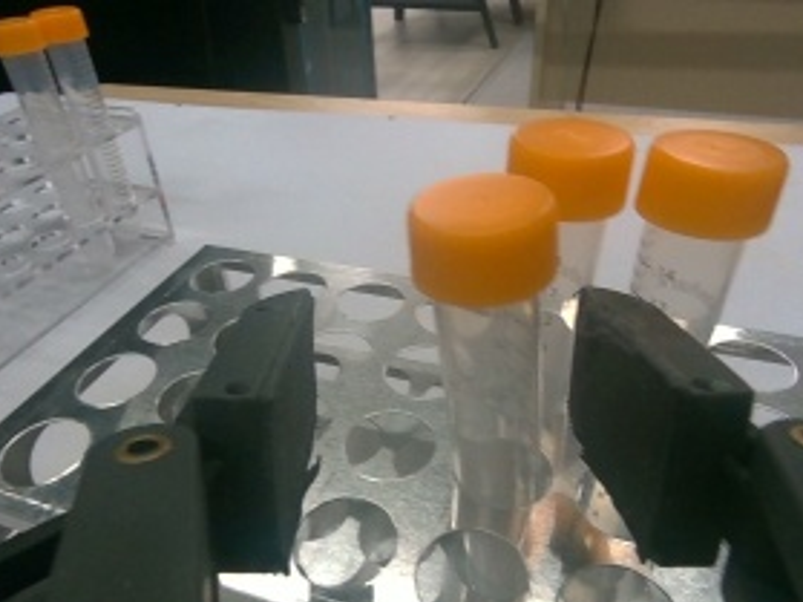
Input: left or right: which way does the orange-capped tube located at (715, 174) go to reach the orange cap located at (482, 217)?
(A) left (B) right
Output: A
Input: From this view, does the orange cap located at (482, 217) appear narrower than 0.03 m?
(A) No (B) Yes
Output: B
